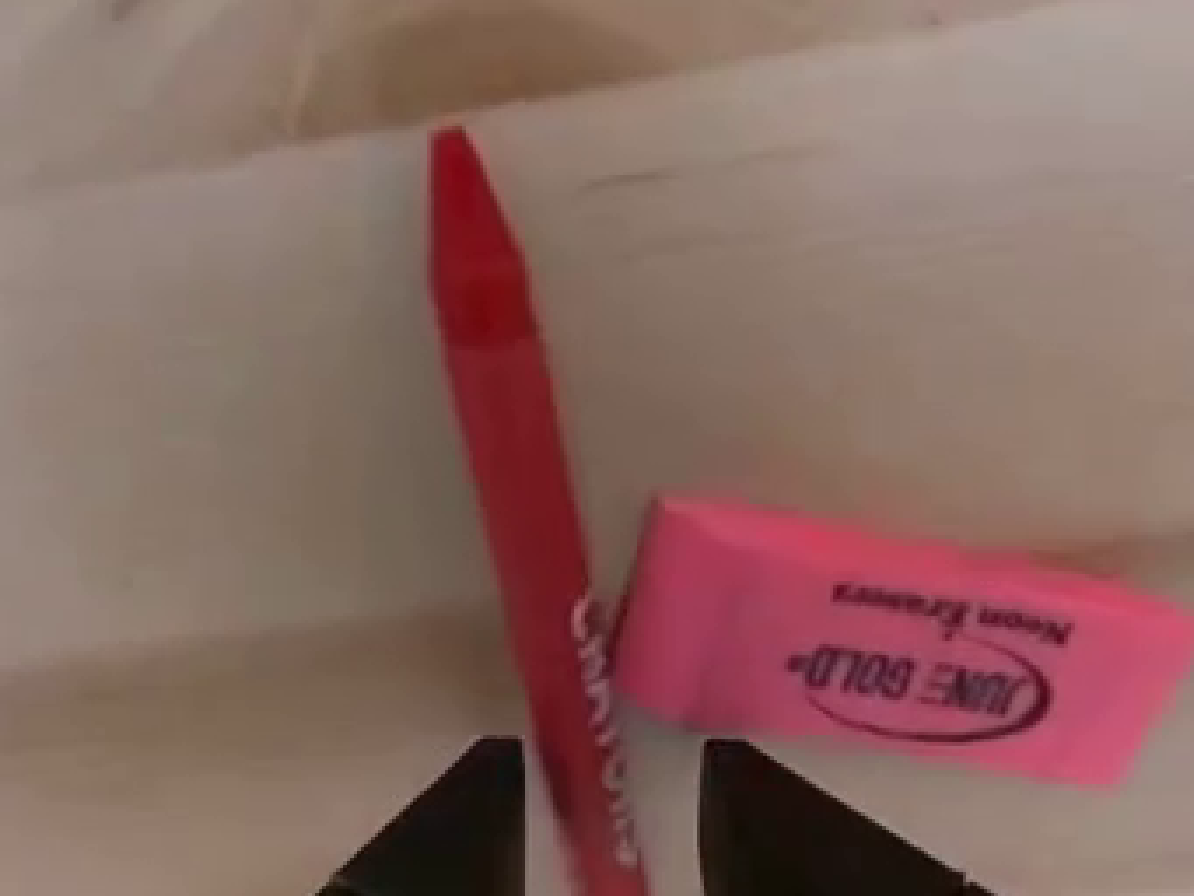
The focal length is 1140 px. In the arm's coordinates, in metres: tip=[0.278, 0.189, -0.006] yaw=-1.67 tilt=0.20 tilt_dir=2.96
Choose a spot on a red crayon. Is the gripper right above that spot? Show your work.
Red crayon: pixel (551, 635)
Going straight down, the gripper lands at: (625, 781)
Error right in the picture ≈ -0.007 m
Error up in the picture ≈ 0.017 m
Picture right, in the arm's axes = (cos(yaw), sin(yaw)) = (cos(-1.67), sin(-1.67)) = (-0.099, -0.995)
Picture up, in the arm's axes = (-sin(yaw), cos(yaw)) = (0.995, -0.099)
Move = error right · picture right + error up · picture up = -0.007 · (-0.099, -0.995) + 0.017 · (0.995, -0.099) = (0.018, 0.005) m
Target = tip + move = (0.278, 0.189) + (0.018, 0.005) = (0.296, 0.194) m
Length of the move = √(0.018² + 0.005²) = 0.019 m
Lined up (within 0.02 m)? 0.019 < 0.02, so yes
